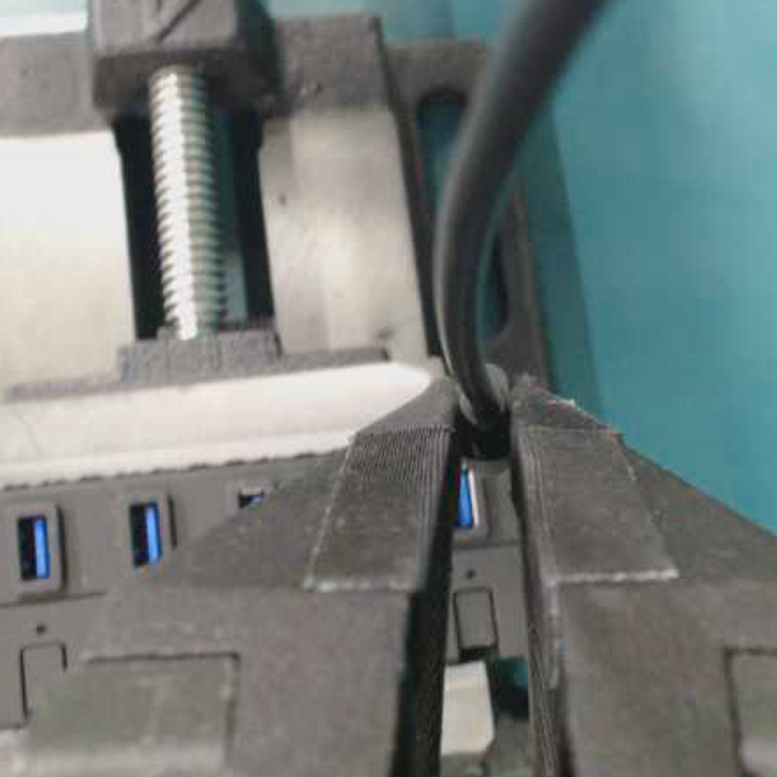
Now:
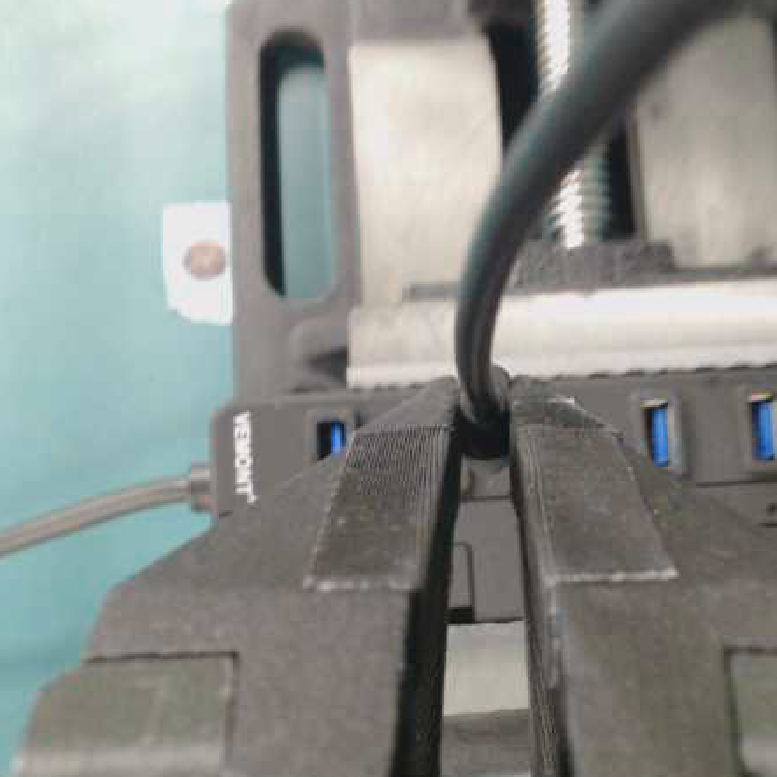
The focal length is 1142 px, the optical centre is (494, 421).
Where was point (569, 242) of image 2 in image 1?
[183, 334]
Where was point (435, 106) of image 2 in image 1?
[60, 200]
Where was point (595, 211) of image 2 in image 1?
[207, 303]
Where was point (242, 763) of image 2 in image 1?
on the gripper
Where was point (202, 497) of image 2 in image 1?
out of view
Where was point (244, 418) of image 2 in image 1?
out of view
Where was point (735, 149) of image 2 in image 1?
[361, 234]
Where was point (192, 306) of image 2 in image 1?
out of view
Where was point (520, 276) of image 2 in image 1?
[125, 371]
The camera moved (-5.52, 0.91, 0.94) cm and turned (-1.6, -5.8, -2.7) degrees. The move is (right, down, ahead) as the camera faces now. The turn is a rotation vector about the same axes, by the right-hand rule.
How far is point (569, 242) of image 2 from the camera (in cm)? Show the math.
Match in image 1: (183, 334)
Lens distortion: small
With the camera's turn undone = (183, 334) rotated by (1.6, 5.8, 2.7) degrees = (309, 292)
Shift in x = 309 - 569 = -260 px
Pixels from centre = 309 - 494 = -185 px
Depth = (focal length · move right - pixels from centre · move ahead) / shift = (1142 · (-5.52) - (-185) · 0.94) / (-260) = (-6303.84 - (-173.9)) / (-260) = -6129.94 / (-260) = 23.6 cm
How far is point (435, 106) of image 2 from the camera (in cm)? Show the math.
Match in image 1: (60, 200)
Lens distortion: small
With the camera's turn undone = (60, 200) rotated by (1.6, 5.8, 2.7) degrees = (197, 157)
Shift in x = 197 - 435 = -238 px
Pixels from centre = 197 - 494 = -297 px
Depth = (focal length · move right - pixels from centre · move ahead) / shift = (1142 · (-5.52) - (-297) · 0.94) / (-238) = (-6303.84 - (-279.18)) / (-238) = -6024.66 / (-238) = 25.3 cm
